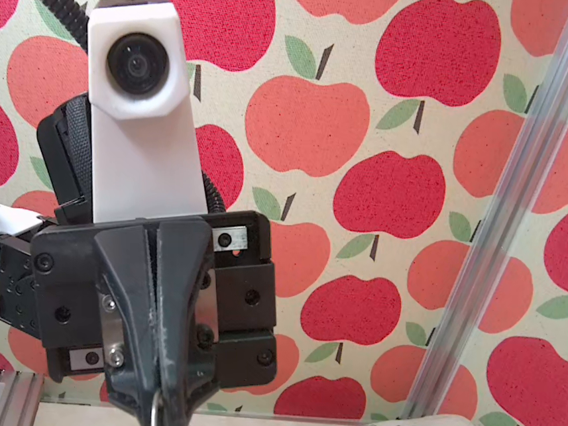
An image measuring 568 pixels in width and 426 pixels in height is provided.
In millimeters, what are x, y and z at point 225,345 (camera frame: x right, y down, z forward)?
(-24, 50, 176)

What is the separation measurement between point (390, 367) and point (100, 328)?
0.829 meters

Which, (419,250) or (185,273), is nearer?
(185,273)

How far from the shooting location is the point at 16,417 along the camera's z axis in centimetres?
60.9

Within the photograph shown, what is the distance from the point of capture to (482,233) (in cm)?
84.9

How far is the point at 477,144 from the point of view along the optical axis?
0.792 metres

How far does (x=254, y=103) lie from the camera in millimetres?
670

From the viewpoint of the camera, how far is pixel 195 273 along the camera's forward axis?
14.0cm

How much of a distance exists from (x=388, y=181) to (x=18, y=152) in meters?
0.568

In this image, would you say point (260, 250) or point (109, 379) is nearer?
point (109, 379)

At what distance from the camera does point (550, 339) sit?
0.757m

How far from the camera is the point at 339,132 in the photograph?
722mm

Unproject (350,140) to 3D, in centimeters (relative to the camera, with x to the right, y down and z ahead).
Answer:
(8.8, -9.8, 73.2)

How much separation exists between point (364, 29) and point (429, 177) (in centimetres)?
24.1

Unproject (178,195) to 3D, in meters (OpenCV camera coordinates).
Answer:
(-0.044, -0.007, 0.180)

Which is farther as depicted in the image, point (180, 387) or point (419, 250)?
point (419, 250)

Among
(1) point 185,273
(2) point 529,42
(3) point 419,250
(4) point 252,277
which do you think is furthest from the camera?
(3) point 419,250

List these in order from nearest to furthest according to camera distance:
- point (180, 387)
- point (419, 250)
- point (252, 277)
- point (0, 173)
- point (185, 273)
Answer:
point (180, 387), point (185, 273), point (252, 277), point (0, 173), point (419, 250)

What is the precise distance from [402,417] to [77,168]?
90.4 centimetres

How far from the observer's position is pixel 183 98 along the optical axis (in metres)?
0.146

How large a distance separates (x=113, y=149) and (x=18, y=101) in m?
0.522

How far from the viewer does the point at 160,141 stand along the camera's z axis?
0.544 ft

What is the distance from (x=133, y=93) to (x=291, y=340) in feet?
2.407
